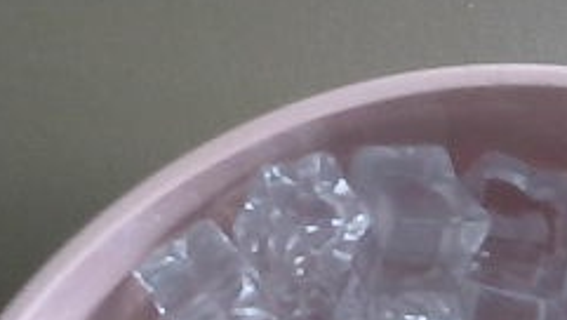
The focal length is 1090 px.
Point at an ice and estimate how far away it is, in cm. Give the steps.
Pixel: (302, 222)
Edges: (268, 298), (332, 159)
Span in the image = sqrt((332 - 268)^2 + (298 - 159)^2) = 153 px
True span: about 3.1 cm
Distance = focal length * true span / span in the image = 1090 * 3.1 / 153 = 22.1 cm
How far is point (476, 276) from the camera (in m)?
0.218
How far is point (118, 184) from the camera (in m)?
0.268
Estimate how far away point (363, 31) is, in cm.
27.2
